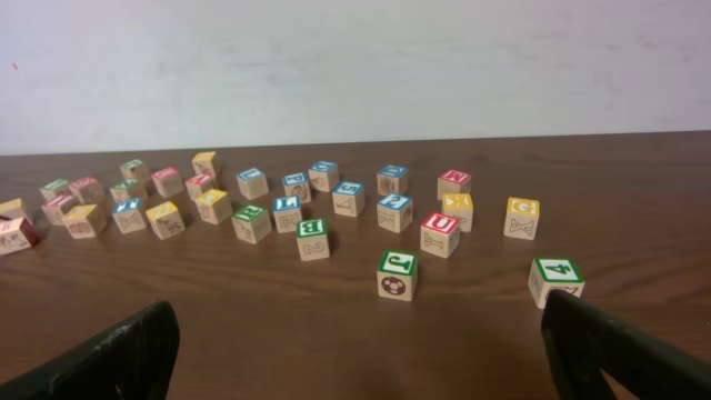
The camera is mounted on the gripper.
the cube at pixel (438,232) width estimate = 3.7 centimeters.
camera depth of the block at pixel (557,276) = 28.6 centimeters.
